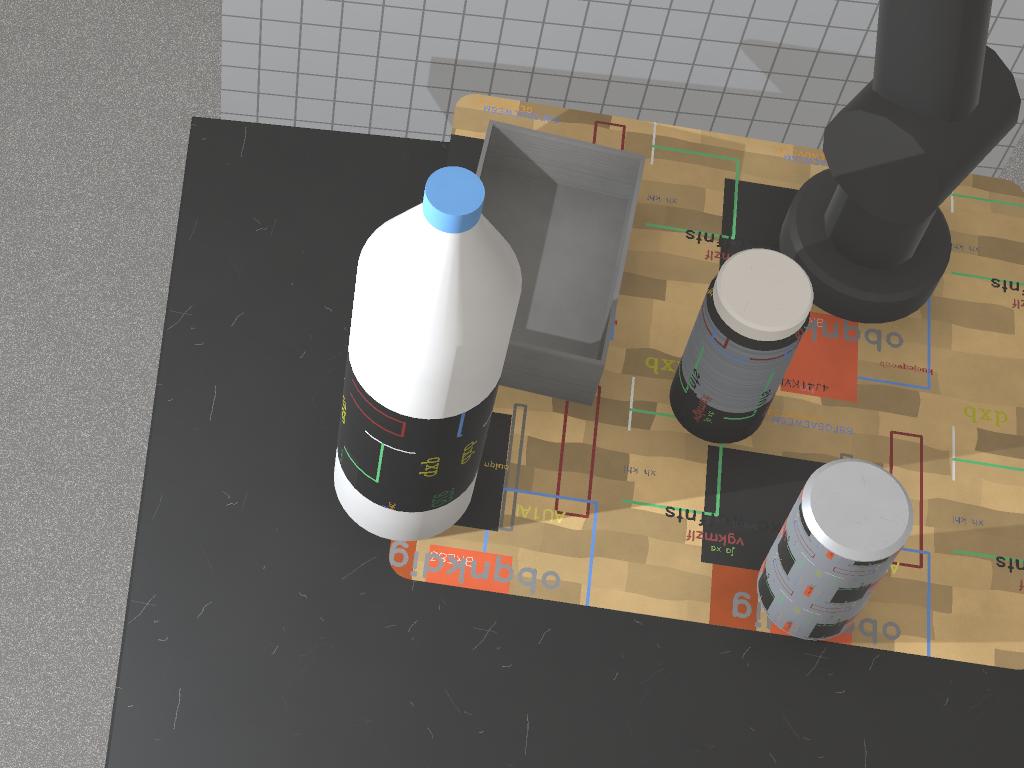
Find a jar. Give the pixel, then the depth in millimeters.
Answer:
[741, 345], 1250 millimeters

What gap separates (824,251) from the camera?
140.1 centimetres

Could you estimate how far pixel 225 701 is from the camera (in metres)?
1.227

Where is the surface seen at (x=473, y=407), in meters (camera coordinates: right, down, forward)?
(-0.021, 0.013, 1.168)

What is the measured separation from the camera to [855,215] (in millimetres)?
1365

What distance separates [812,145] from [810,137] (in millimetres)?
13

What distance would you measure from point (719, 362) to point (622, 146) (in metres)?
0.251

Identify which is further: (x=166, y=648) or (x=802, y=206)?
(x=802, y=206)

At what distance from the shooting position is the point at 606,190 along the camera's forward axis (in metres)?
1.436

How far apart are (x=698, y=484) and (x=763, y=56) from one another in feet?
2.140

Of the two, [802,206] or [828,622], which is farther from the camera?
[802,206]

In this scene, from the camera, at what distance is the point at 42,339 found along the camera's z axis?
2.410 meters

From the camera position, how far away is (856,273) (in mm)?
1395

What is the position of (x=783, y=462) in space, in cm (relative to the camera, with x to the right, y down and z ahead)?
(17.5, 5.1, 135.6)

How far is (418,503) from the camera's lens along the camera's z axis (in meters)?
1.250

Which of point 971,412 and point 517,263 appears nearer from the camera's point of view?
point 517,263

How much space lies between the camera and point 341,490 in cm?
128.8

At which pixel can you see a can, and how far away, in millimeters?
[834, 548], 1192 millimeters

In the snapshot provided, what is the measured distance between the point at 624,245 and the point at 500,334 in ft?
0.881
